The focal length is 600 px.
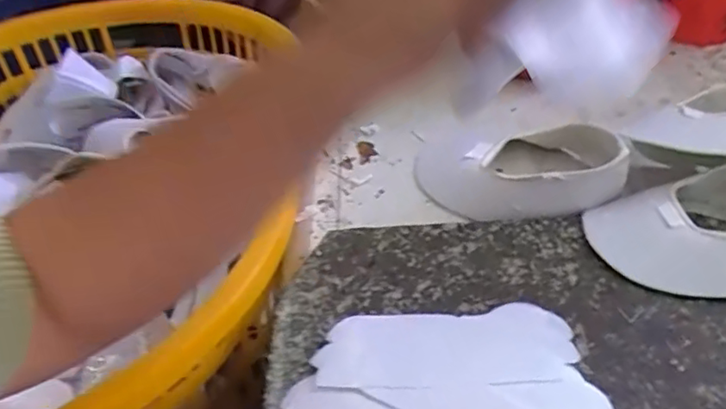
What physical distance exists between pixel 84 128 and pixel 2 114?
168 millimetres

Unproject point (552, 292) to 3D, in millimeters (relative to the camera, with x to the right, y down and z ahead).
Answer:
(131, 61, 420)

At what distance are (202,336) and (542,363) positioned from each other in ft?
0.685

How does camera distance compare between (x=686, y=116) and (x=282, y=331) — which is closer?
(x=282, y=331)

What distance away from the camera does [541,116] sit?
609 mm

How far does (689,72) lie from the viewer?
64.1cm

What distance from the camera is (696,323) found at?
0.395 metres

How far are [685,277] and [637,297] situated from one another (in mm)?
34

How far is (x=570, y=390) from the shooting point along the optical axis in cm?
35.0

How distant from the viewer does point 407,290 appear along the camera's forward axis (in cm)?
42.7

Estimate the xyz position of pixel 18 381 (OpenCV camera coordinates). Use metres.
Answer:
(-0.157, 0.081, 0.276)

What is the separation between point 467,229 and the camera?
46.6 centimetres

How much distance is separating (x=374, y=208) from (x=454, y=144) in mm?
95

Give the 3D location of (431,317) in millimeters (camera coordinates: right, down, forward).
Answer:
(46, 76, 407)

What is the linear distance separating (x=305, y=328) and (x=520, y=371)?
0.142m

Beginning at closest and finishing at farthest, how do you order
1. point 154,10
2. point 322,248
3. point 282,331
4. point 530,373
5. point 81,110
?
1. point 530,373
2. point 282,331
3. point 322,248
4. point 81,110
5. point 154,10

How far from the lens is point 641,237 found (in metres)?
0.433

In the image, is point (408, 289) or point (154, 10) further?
point (154, 10)

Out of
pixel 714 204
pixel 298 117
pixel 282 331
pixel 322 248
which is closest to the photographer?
pixel 298 117

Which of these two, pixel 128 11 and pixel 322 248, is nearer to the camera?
pixel 322 248

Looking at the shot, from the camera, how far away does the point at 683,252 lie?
1.371 feet

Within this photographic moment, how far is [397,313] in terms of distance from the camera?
414mm

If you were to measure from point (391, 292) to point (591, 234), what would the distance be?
0.157 metres
